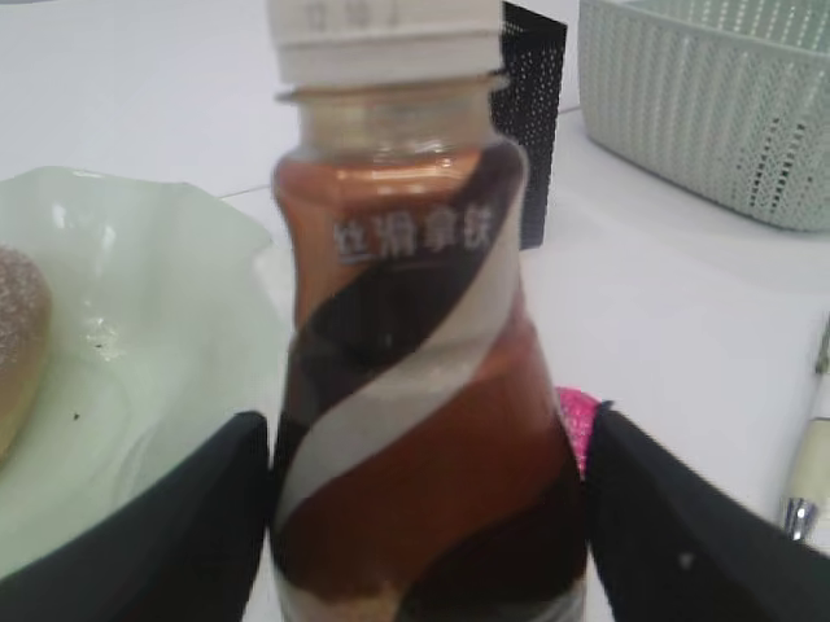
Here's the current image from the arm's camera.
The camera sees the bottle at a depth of 3.5 in.
